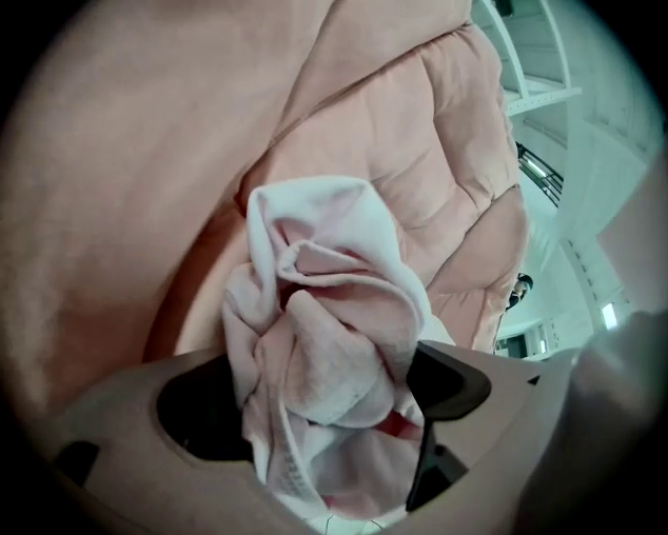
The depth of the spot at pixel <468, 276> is 27 cm.
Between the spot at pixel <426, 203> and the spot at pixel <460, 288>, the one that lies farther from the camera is the spot at pixel <460, 288>.
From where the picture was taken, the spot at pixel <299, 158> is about 12 cm away.
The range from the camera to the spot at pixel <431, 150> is 17 cm.
